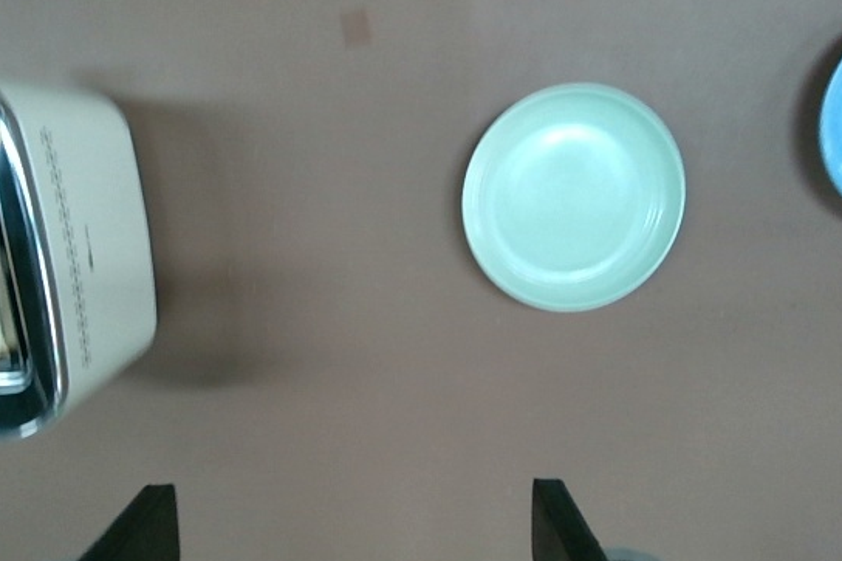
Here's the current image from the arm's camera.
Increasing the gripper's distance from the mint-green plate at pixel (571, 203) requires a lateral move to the left.
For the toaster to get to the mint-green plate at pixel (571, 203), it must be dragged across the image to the right.
